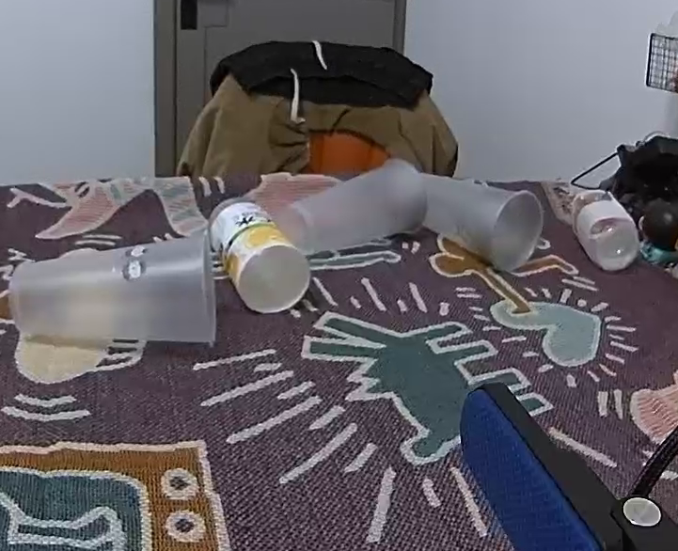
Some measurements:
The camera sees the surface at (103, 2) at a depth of 1567 millimeters.
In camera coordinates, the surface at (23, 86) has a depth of 1576 millimeters.
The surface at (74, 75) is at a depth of 1633 millimeters.
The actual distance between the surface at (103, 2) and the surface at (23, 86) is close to 381 millimeters.
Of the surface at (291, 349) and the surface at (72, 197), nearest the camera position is the surface at (291, 349).
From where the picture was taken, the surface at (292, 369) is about 423 millimeters away.
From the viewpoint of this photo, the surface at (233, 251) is 486 millimeters away.
